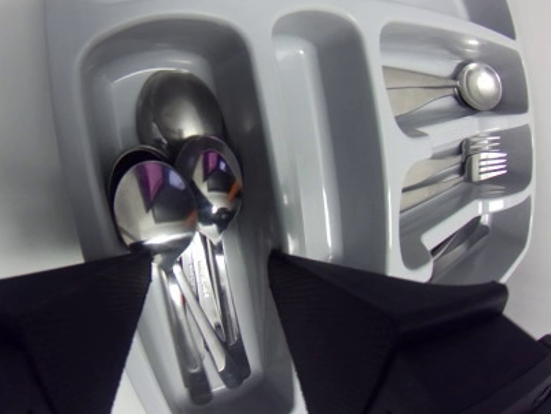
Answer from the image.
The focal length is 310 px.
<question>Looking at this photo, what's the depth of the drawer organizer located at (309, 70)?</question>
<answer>14 cm.</answer>
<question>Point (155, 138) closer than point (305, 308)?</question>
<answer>No.</answer>
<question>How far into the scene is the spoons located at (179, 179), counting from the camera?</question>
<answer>10 cm.</answer>
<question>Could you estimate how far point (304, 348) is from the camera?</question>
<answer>9 cm.</answer>
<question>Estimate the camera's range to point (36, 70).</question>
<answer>9 cm.</answer>
